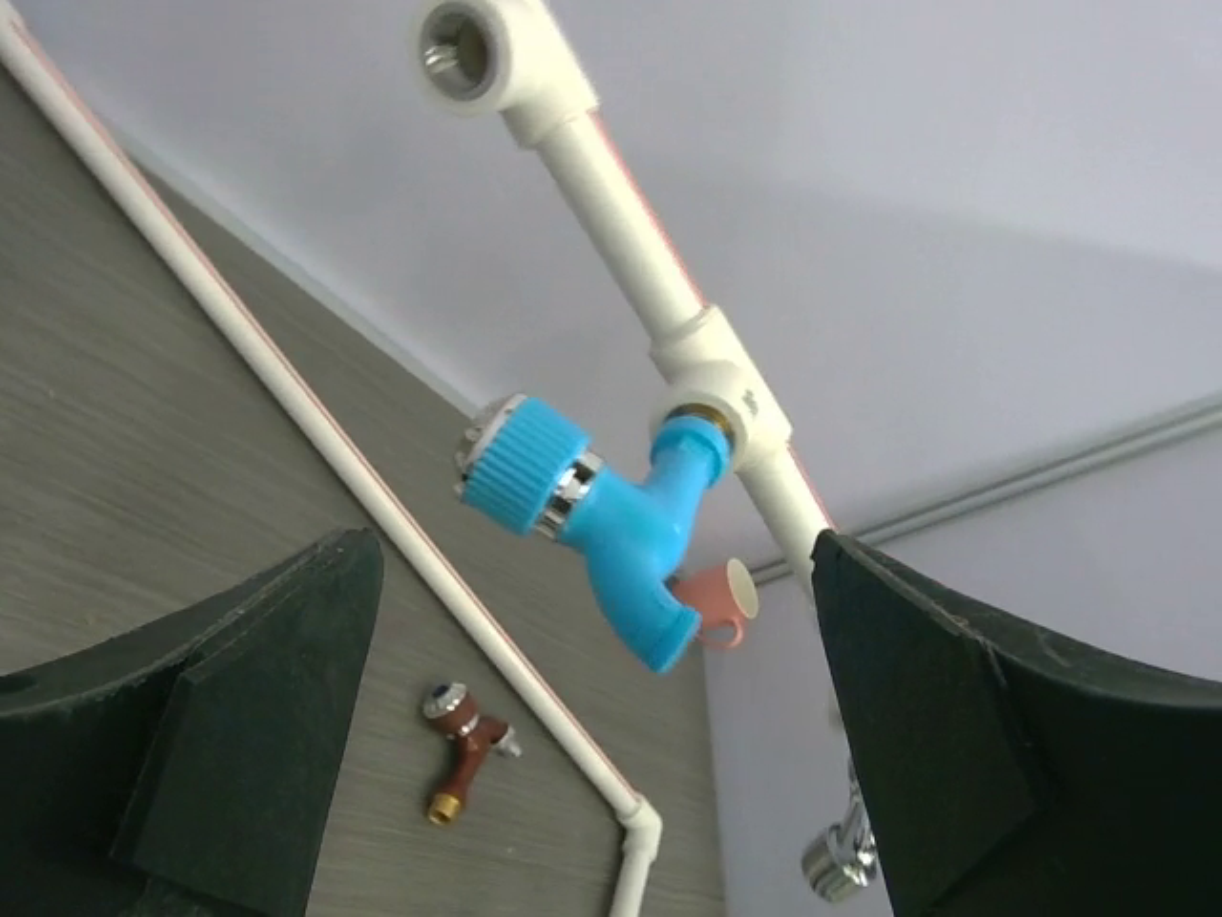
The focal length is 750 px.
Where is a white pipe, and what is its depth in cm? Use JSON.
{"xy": [634, 810], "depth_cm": 73.9}
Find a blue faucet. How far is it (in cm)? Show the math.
Location: (531, 472)
Endpoints: (466, 503), (685, 545)
Apparent size = sqrt((685 - 466)**2 + (545 - 503)**2) = 223 px
True size ~ 6.3 cm
Depth = focal length * true size / apparent size = 750 * 6.3 / 223 = 21.2 cm
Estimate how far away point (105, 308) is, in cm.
50.4
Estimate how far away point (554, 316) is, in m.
0.76
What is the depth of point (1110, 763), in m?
0.06
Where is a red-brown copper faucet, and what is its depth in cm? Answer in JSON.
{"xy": [451, 711], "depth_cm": 58.4}
